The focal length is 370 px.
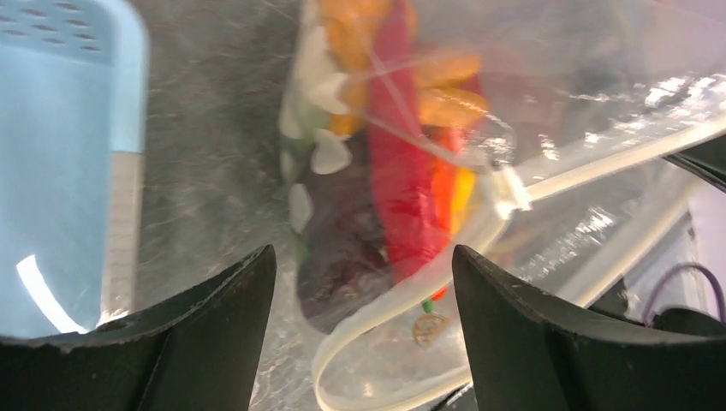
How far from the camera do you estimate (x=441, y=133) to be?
0.187 metres

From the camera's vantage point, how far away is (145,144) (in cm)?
22.9

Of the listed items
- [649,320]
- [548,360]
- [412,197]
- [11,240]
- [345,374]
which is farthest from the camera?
[649,320]

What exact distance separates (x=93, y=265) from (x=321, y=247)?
14.3 cm

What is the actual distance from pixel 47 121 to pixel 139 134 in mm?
96

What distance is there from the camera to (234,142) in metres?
0.254

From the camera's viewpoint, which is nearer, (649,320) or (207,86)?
(207,86)

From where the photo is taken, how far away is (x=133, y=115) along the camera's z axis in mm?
156

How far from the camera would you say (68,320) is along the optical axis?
0.214 metres

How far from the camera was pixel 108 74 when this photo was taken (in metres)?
0.217

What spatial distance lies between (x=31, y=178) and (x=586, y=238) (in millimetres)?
294

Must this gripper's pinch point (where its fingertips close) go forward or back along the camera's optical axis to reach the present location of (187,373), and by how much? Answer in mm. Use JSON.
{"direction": "back", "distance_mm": 74}

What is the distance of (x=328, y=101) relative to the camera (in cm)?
19.1

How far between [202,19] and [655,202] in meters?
0.274

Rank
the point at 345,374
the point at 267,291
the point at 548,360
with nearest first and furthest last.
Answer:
the point at 548,360 → the point at 267,291 → the point at 345,374

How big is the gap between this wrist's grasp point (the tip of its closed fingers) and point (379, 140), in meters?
0.063

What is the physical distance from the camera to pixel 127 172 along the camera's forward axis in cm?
15.6

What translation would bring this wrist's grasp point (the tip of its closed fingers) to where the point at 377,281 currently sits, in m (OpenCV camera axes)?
(0.006, 0.018, 0.034)

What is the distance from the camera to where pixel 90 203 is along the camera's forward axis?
0.216m

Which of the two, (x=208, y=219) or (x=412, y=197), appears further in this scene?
(x=208, y=219)

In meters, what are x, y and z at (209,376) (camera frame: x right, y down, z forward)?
(-0.037, 0.039, 0.085)

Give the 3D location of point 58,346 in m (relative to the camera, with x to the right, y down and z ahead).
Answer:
(-0.037, 0.017, 0.044)

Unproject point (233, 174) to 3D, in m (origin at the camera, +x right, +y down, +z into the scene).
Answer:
(-0.094, -0.022, 0.255)

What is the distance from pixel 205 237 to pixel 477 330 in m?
0.198

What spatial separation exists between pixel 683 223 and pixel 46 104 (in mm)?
755

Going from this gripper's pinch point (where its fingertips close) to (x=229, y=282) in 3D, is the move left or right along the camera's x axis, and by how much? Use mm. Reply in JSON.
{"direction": "left", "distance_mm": 36}
